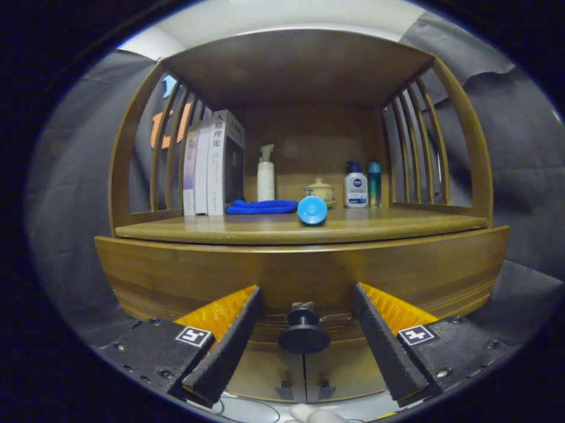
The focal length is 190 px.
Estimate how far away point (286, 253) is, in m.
0.144
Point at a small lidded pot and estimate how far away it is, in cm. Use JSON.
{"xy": [319, 190], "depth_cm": 43.3}
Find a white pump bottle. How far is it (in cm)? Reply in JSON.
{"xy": [355, 187], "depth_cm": 47.4}
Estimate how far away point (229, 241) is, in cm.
15.7
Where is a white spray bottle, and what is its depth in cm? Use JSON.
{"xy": [266, 176], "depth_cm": 45.5}
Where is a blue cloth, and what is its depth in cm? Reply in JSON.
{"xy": [262, 206], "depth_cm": 37.7}
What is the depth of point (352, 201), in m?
0.480
